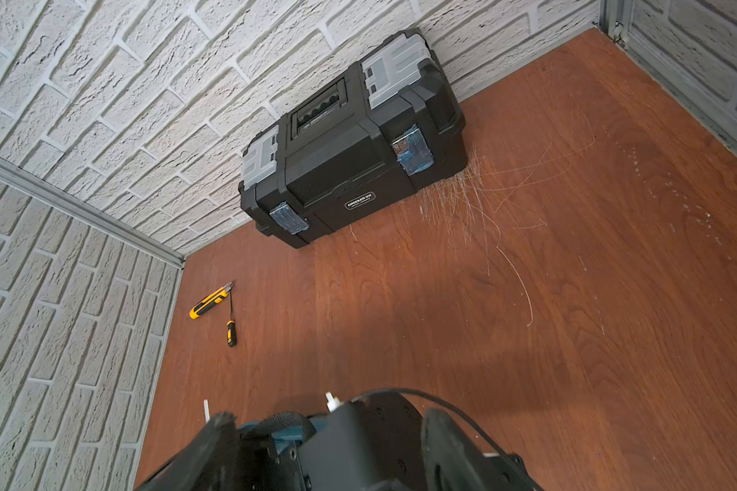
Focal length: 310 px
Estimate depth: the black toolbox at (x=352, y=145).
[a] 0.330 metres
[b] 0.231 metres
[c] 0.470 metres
c
